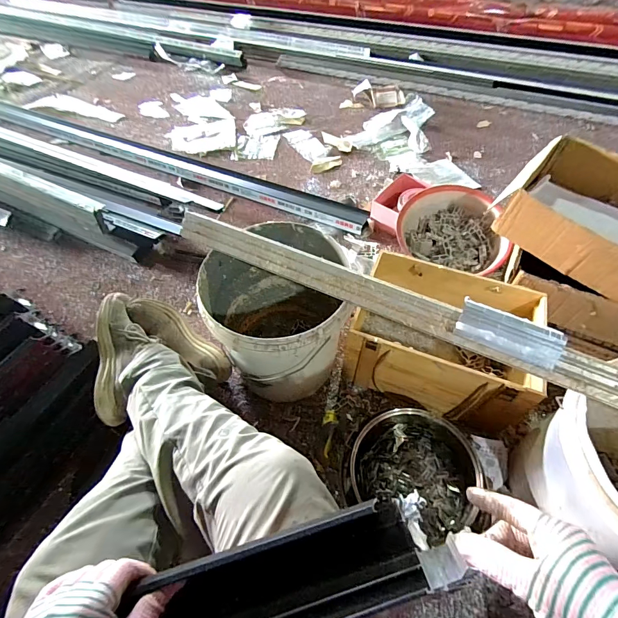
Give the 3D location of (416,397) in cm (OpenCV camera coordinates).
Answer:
(24.6, 20.3, 84.3)

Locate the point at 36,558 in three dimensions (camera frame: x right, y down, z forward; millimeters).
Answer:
(-311, 284, 420)

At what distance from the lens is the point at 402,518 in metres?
0.360

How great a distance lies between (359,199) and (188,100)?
3.942ft

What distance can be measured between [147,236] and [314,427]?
0.773m

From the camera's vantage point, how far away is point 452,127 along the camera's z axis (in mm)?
1664

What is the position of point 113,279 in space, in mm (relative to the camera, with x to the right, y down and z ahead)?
(-605, -90, 1140)

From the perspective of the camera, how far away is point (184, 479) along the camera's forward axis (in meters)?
0.504

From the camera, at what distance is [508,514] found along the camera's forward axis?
1.071ft

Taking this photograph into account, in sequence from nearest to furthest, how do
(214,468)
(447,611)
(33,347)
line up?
(214,468) < (447,611) < (33,347)

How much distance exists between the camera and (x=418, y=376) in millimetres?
765

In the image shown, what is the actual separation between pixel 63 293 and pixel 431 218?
111.1 cm

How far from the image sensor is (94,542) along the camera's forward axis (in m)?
0.438

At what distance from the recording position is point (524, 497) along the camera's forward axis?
72.4cm

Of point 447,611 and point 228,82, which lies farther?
point 228,82

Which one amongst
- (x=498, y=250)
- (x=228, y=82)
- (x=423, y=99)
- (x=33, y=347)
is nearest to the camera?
(x=33, y=347)

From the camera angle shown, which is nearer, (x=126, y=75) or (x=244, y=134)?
(x=244, y=134)

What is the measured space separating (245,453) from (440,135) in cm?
162.0

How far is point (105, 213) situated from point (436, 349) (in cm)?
103.2

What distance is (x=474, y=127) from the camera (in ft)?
5.473

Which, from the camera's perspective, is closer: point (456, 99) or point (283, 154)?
point (283, 154)

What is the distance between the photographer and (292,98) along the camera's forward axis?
189.3 centimetres

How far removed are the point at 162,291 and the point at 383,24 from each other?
225.4cm
